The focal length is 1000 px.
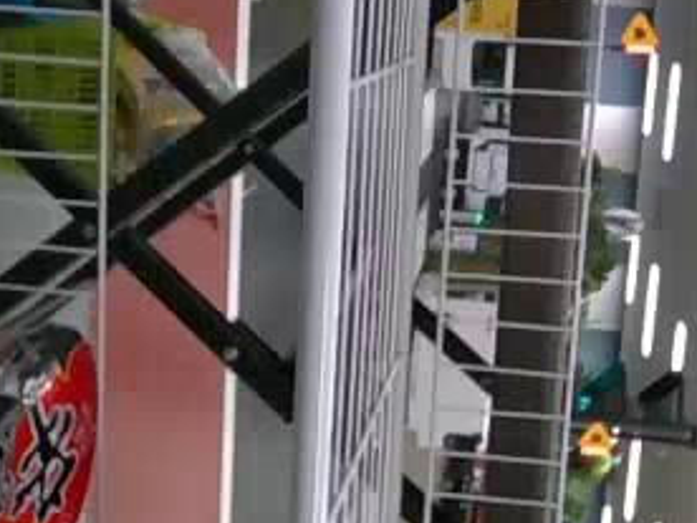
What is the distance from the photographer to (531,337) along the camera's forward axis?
1.710 ft

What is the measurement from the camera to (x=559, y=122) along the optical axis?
492mm

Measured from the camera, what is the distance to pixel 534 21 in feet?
1.574

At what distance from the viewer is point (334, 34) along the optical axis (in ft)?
0.867

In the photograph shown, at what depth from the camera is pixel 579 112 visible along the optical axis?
19.23 inches
